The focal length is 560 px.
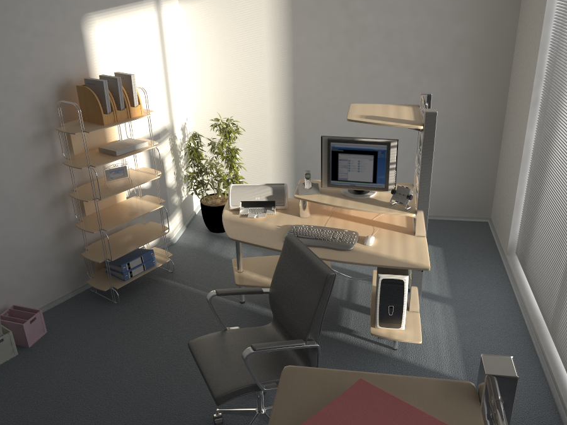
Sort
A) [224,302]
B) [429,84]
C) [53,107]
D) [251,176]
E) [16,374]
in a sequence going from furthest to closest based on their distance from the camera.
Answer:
[251,176] → [429,84] → [224,302] → [53,107] → [16,374]

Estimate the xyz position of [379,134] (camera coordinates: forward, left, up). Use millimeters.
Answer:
(5348, -918, 745)

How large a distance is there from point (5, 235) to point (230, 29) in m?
2.66

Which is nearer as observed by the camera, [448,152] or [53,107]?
[53,107]

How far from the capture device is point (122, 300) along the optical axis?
4.41m

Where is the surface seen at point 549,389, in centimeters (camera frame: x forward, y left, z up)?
(338, -161, -107)

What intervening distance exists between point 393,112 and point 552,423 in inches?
81.7

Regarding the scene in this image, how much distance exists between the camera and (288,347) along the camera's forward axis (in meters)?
2.66

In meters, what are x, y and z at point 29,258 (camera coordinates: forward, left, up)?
(4.12, 1.86, -0.34)

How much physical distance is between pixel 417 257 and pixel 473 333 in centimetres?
91

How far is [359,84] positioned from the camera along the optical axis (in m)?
5.18

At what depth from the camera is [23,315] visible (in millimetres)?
3978

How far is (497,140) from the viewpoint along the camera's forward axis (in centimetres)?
518

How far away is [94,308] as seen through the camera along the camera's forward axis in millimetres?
4320

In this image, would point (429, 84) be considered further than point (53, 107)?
Yes

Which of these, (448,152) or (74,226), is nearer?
(74,226)

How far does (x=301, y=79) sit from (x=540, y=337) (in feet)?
9.87

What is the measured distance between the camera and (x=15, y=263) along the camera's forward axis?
4036mm

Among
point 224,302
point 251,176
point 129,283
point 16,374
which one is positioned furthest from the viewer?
point 251,176

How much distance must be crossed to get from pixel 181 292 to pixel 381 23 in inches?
114

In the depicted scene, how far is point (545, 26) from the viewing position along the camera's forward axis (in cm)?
400

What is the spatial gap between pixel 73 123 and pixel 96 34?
70 cm

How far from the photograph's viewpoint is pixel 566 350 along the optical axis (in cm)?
339
